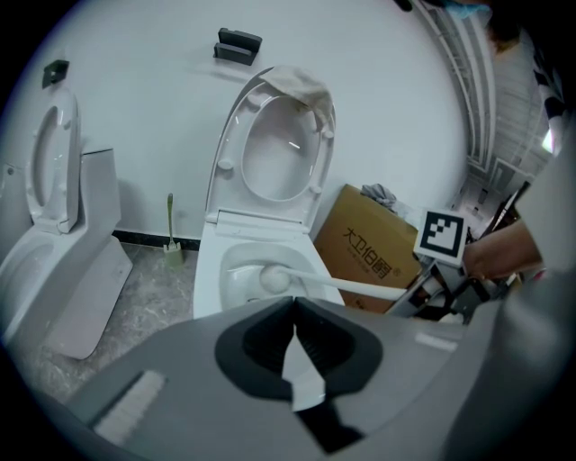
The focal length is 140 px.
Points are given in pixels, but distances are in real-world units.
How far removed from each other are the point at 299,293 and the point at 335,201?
0.67 metres

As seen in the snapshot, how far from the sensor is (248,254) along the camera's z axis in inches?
16.72

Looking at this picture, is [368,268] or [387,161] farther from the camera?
[387,161]

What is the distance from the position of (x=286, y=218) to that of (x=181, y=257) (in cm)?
66.3

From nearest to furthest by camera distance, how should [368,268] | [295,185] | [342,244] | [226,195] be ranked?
[226,195] → [295,185] → [368,268] → [342,244]

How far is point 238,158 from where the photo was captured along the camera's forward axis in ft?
1.11

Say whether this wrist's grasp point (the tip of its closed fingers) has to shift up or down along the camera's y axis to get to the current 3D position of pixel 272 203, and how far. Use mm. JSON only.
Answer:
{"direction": "up", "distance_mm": 141}

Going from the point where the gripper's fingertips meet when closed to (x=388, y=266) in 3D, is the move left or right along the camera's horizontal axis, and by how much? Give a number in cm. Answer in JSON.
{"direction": "right", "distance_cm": 43.3}

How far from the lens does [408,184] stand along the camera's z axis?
0.98m

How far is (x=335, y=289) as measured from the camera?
1.154 ft

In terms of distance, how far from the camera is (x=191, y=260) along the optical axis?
711 mm

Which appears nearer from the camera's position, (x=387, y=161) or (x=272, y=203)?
(x=272, y=203)

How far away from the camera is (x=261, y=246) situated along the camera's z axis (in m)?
0.43

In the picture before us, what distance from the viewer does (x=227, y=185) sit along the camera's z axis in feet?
1.21

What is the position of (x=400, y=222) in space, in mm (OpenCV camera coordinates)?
(483, -32, 499)

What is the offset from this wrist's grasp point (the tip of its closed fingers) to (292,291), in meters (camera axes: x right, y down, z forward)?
(0.000, 0.156, 0.331)

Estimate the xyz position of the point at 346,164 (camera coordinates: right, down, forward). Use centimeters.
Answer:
(33.5, -39.9, 74.2)

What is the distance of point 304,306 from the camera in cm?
9.3

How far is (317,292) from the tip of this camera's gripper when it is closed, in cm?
28.5

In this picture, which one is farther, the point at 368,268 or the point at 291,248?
the point at 368,268

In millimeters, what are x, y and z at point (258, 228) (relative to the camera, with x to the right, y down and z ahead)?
(-105, -6, 440)

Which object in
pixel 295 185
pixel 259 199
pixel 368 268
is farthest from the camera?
pixel 368 268

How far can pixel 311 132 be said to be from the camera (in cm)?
41.3

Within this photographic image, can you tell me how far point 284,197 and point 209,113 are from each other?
1.647 ft

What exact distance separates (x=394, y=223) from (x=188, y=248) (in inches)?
45.36

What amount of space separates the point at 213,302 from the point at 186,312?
49.3 cm

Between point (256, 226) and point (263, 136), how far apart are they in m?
0.29
